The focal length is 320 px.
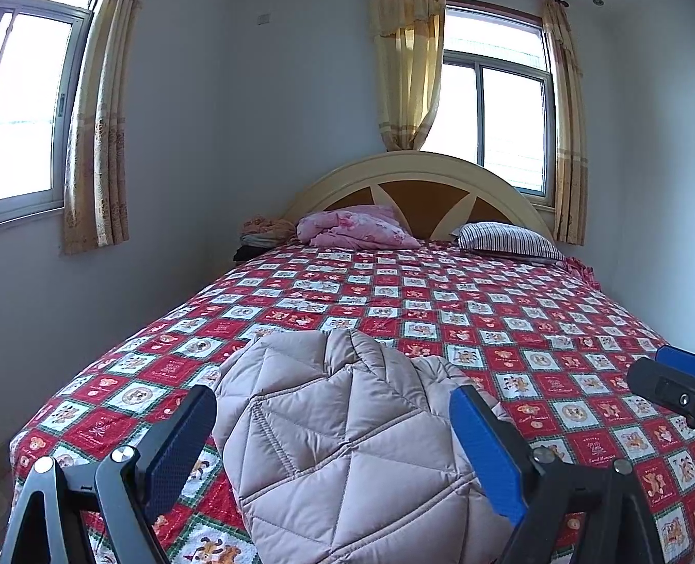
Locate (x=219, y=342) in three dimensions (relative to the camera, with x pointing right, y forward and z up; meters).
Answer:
(-0.258, 0.596, -0.120)

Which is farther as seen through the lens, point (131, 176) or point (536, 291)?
point (131, 176)

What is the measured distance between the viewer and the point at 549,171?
1.74 m

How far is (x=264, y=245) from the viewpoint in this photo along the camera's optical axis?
5.898ft

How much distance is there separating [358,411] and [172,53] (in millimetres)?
2076

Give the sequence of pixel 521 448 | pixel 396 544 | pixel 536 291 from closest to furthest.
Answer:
pixel 521 448, pixel 396 544, pixel 536 291

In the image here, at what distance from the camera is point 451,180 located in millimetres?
1786

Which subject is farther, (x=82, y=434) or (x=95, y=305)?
(x=95, y=305)

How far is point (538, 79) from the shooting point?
1.58m

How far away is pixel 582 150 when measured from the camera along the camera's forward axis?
1.52 metres

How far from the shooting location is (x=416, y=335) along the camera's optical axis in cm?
67.1

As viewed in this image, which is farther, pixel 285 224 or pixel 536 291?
pixel 285 224

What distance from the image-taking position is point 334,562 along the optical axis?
145 mm

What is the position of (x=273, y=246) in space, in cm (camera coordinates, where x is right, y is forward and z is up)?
(-42.1, 177.8, 20.4)

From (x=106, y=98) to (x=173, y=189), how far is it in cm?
78.3

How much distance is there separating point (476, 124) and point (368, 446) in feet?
6.96

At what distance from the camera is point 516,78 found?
5.383ft

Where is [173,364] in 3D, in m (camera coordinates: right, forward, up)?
(-0.313, 0.501, -0.146)

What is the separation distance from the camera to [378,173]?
184.8 centimetres

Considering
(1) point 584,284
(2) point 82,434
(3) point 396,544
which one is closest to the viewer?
(3) point 396,544

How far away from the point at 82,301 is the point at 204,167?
3.996 feet

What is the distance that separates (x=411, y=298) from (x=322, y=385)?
0.65 meters

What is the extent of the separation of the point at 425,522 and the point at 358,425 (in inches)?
4.14
